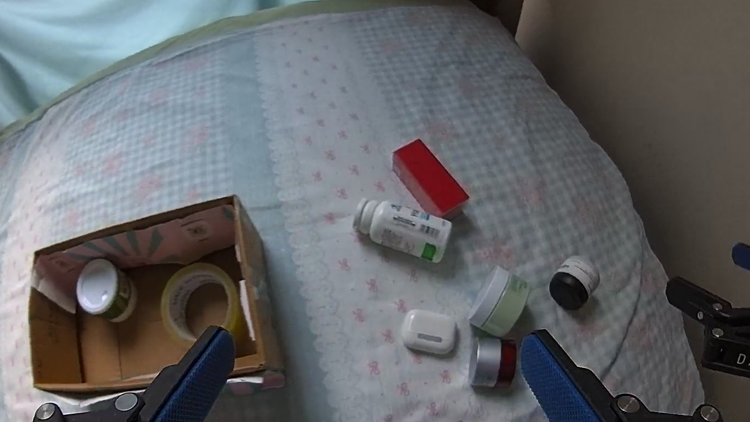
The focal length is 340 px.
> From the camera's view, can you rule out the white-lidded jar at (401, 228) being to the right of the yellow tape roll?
No.
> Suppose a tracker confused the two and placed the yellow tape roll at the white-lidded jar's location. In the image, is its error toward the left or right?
Right.
